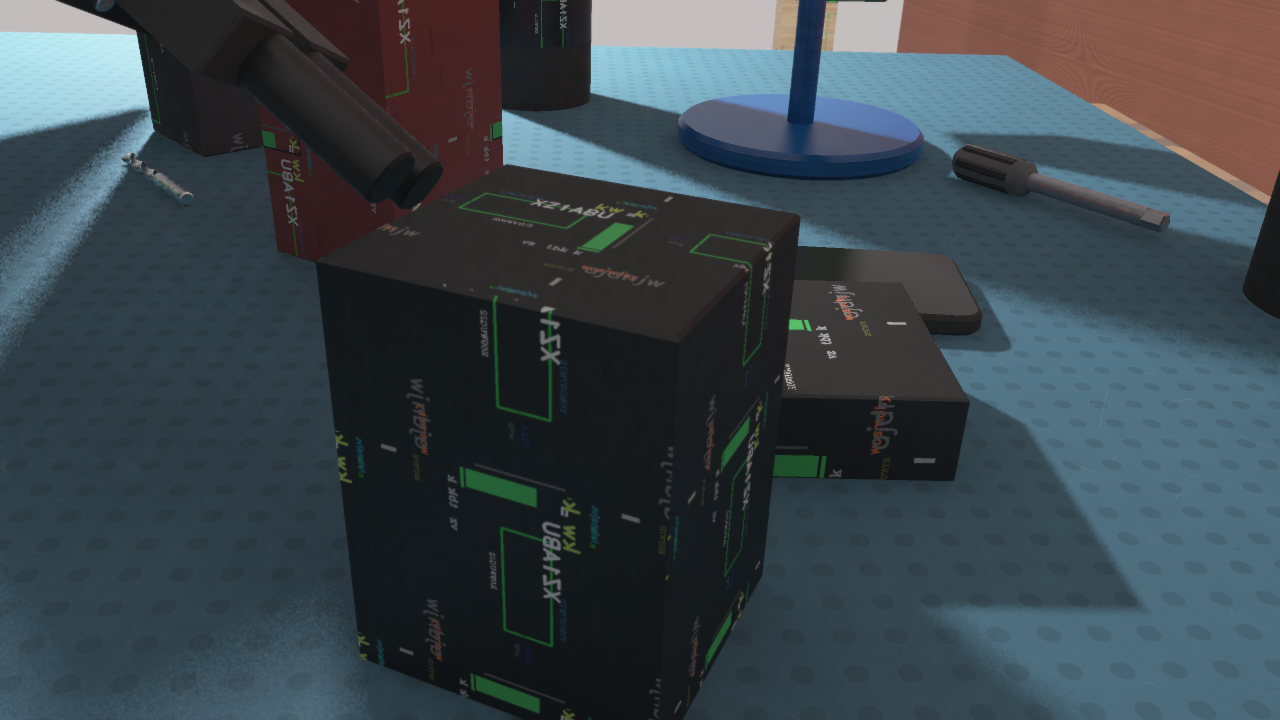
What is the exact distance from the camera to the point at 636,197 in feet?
0.77

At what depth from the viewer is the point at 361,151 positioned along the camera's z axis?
234 millimetres

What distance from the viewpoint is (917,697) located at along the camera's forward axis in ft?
0.79

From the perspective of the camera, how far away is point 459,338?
0.19 metres

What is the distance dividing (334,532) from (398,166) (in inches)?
4.16

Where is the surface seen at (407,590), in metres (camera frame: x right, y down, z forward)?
(-0.049, 0.049, 0.227)

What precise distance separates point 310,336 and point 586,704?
0.22 m

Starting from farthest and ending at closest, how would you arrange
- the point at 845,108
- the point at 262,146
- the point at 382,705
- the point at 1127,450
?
the point at 845,108, the point at 262,146, the point at 1127,450, the point at 382,705

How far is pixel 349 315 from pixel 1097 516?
21.8 centimetres

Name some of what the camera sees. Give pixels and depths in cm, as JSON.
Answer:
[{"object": "screwdriver", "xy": [1028, 181], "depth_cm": 55.2}]

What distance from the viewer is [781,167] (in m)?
0.57

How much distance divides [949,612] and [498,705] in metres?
0.11

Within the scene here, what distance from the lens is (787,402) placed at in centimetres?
30.4

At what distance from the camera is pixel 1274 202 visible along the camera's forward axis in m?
0.43

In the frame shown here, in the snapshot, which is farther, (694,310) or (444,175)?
(444,175)

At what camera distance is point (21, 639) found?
0.25 m

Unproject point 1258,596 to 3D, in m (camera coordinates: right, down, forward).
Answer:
(0.159, 0.061, 0.275)

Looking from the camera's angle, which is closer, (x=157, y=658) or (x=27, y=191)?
(x=157, y=658)
